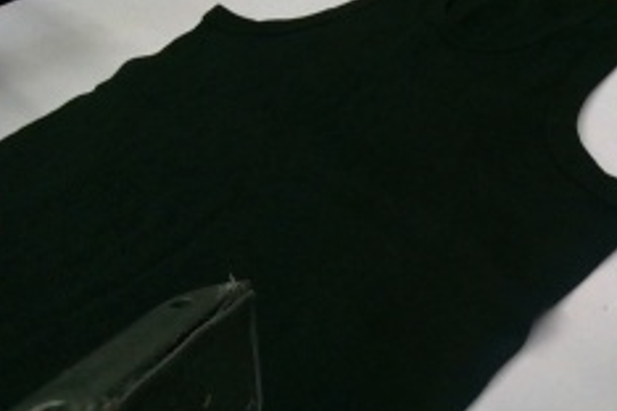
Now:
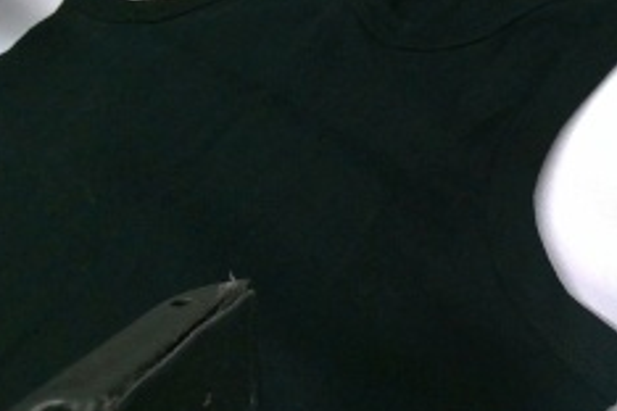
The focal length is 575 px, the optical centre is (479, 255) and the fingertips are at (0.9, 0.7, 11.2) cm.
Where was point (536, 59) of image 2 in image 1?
[567, 56]
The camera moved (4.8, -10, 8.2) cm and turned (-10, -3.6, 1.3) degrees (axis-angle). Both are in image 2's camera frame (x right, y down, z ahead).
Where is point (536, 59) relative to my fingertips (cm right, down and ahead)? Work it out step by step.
Match in image 1: (567, 56)
Lens distortion: small
With the camera's turn undone = (567, 56) rotated by (10, 3.6, -1.3) degrees = (607, -71)
Disparity in y = -71 − 59 = -130 px
Pixels from centre = -71 − 255 = -326 px
Depth = (focal length × move down − pixels from centre × move ahead) / disparity = (575 × (-10) − (-326) × 8.2) / (-130) = (-5750 − (-2673.2)) / (-130) = -3076.8 / (-130) = 23.7 cm
Right of the camera = (x − centre x) × depth / focal length = (536 − 479) × 23.7 / 575 = 2.3 cm
Down from the camera = (y − centre y) × depth / focal length = (59 − 255) × 23.7 / 575 = -8.1 cm
Offset = (right, down, depth) − fingertips = (2.3, -8.1, 23.7) − (0.9, 0.7, 11.2) = (1.4, -8.8, 12.5) cm
Between the fingers? no
